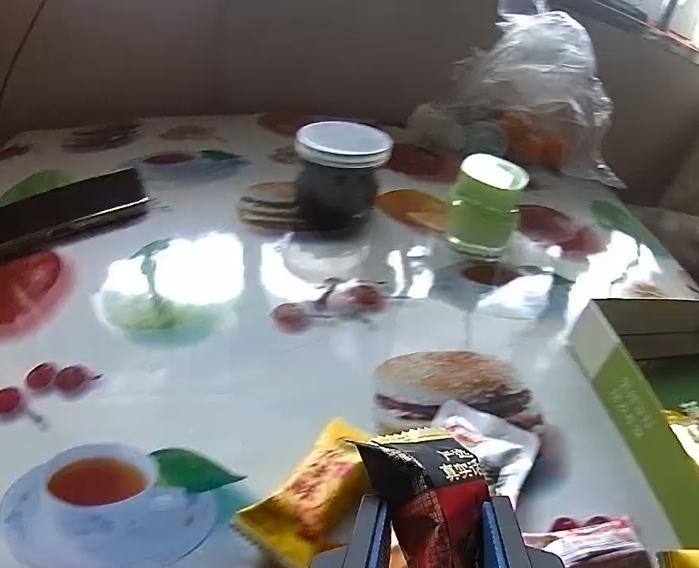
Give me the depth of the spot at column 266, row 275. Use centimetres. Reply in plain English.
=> From the viewpoint of this photo, the spot at column 266, row 275 is 31.6 cm away.
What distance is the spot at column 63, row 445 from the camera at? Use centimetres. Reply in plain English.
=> Seen from the camera, the spot at column 63, row 445 lies at a depth of 20.2 cm.
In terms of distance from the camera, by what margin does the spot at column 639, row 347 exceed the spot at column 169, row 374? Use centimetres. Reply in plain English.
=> In this image, the spot at column 639, row 347 is behind the spot at column 169, row 374 by roughly 5.5 cm.
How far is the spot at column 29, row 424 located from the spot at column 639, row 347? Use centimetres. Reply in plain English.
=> The direct distance between the spot at column 29, row 424 and the spot at column 639, row 347 works out to 37.9 cm.
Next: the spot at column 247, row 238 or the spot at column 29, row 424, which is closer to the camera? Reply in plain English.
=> Of the spot at column 247, row 238 and the spot at column 29, row 424, the one in front from the camera's view is the spot at column 29, row 424.
